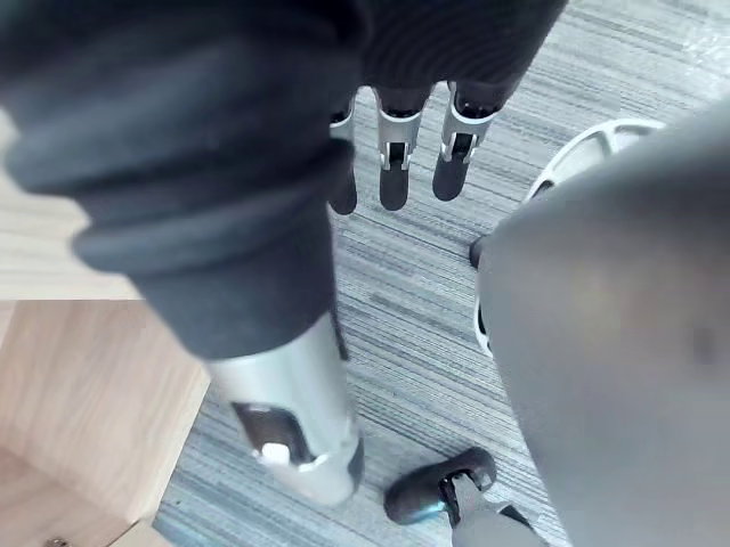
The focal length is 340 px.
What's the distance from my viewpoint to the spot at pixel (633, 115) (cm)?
55.4
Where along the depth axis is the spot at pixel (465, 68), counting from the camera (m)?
0.069
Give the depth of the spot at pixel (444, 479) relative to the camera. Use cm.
53.2
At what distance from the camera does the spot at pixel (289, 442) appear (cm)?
6.3
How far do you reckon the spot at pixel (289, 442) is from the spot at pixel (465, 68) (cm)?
7.9
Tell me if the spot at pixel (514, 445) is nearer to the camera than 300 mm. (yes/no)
No.
